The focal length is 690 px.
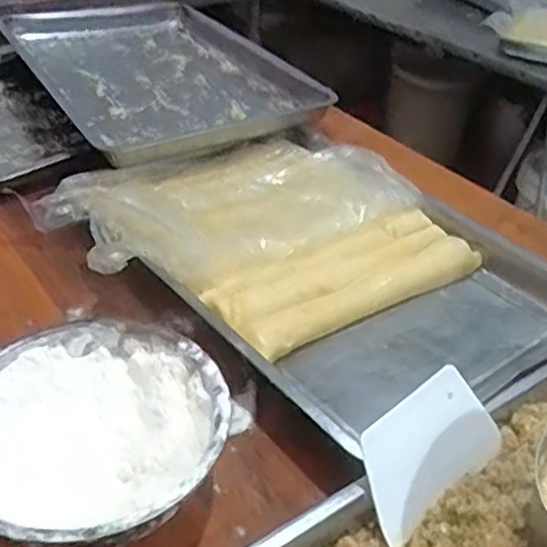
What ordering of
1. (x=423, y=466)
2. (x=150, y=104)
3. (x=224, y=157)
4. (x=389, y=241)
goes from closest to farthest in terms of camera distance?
(x=423, y=466)
(x=389, y=241)
(x=224, y=157)
(x=150, y=104)

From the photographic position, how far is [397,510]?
552 mm

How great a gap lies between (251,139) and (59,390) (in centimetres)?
50.3

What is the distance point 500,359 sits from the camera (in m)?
0.747

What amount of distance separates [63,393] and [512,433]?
0.415 m

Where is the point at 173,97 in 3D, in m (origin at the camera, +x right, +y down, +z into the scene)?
(-0.161, -0.285, 1.113)

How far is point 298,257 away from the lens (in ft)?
2.688

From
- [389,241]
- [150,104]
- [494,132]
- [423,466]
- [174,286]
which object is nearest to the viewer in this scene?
[423,466]

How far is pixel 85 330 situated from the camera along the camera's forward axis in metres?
0.643

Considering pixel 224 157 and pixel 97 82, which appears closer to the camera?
pixel 224 157

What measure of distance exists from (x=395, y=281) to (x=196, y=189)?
286 millimetres

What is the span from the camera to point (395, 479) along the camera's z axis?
0.558 metres

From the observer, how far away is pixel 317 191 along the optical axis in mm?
940

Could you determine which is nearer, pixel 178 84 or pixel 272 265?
pixel 272 265

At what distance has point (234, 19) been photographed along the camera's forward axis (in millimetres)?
1931

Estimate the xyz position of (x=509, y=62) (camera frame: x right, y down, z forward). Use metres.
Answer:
(0.539, -0.481, 1.551)

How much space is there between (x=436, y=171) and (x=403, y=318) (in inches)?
13.64

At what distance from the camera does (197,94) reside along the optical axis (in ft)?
3.697

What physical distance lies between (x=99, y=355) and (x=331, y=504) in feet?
0.854

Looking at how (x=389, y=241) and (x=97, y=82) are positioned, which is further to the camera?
(x=97, y=82)

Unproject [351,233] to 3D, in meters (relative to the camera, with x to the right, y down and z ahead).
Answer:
(0.097, -0.050, 0.853)

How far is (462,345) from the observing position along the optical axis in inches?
29.95

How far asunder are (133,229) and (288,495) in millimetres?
354
